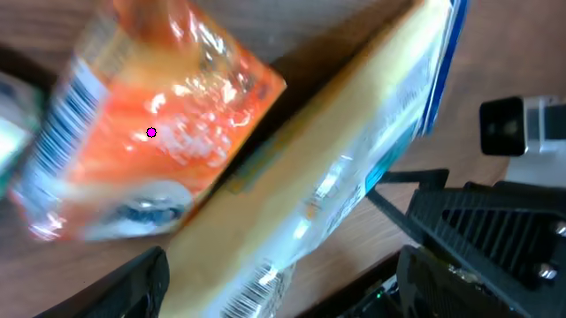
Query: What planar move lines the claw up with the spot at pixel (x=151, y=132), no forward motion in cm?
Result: 3.5 centimetres left and 4.4 centimetres up to line up with the spot at pixel (x=151, y=132).
